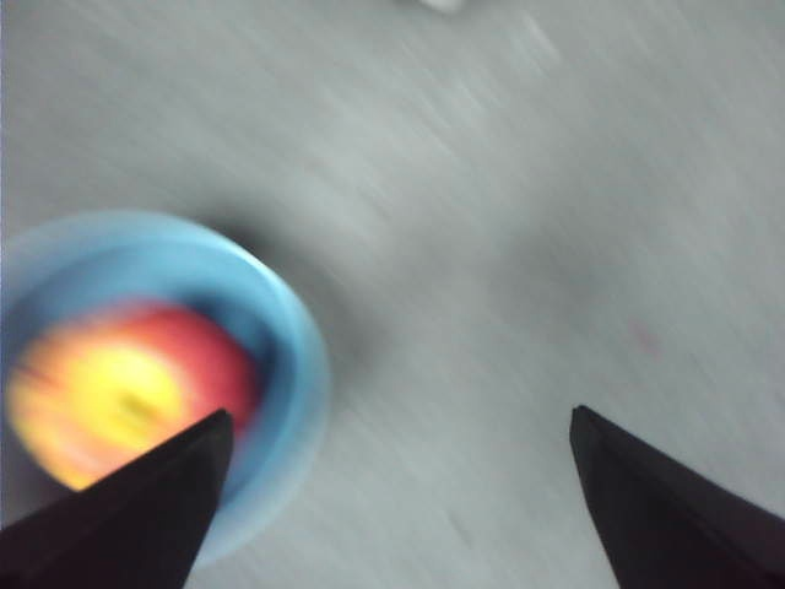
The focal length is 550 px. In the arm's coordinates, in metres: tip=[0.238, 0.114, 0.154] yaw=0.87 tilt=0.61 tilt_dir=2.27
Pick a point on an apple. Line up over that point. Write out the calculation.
Apple: pixel (118, 377)
Where the gripper would land: (365, 424)
Error right in the image ≈ -0.085 m
Error up in the image ≈ 0.014 m
Image right, in the arm's axes = (cos(yaw), sin(yaw)) = (cos(0.87), sin(0.87)) = (0.645, 0.764)
Image up, in the arm's axes = (-sin(yaw), cos(yaw)) = (-0.764, 0.645)
Move = error right × image right + error up × image up = -0.085 × (0.645, 0.764) + 0.014 × (-0.764, 0.645) = (-0.066, -0.056) m
New position = tip + move = (0.238, 0.114) + (-0.066, -0.056) = (0.172, 0.058) m
Length of the move = √((-0.066)² + (-0.056)²) = 0.087 m
Already lined up (within 0.02 m)? 0.087 ≥ 0.02, so no
